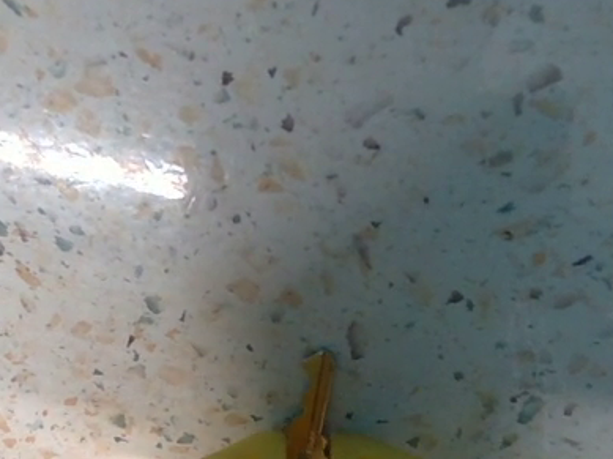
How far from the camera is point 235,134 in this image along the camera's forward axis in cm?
7.1

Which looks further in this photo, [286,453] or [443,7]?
[286,453]

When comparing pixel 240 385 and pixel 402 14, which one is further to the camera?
pixel 240 385

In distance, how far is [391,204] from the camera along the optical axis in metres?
0.073

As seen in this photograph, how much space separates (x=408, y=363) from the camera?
0.084m

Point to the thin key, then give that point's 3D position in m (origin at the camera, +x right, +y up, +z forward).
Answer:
(311, 425), at (0.001, -0.028, 0.088)

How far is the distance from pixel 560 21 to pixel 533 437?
57mm

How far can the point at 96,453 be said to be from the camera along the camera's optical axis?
0.097m

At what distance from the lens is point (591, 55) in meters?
0.064

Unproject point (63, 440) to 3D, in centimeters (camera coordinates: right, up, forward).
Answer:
(-3.9, -3.4, 9.7)

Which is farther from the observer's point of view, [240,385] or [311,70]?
[240,385]

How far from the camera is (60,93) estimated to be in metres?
0.071

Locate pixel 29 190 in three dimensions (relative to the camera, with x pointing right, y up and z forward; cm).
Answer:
(-3.5, 0.5, 7.7)

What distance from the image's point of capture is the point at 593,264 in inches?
2.93

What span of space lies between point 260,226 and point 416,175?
2.0 cm

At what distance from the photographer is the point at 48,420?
0.095 m

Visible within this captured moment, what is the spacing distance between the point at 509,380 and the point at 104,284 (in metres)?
0.056

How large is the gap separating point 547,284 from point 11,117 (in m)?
0.068
